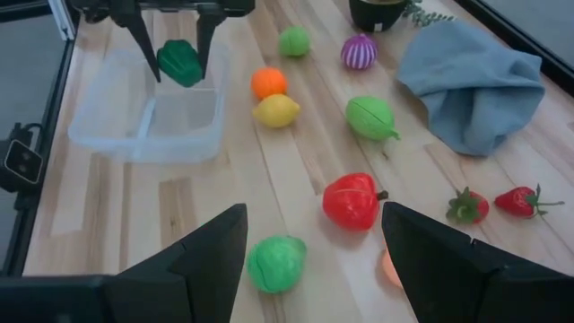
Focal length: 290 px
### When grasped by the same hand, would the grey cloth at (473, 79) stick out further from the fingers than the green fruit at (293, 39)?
yes

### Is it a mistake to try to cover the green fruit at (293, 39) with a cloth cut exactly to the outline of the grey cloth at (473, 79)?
no

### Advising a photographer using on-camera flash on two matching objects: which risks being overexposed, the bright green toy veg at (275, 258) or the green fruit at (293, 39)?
the bright green toy veg

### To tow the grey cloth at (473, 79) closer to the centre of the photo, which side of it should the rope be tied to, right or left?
left

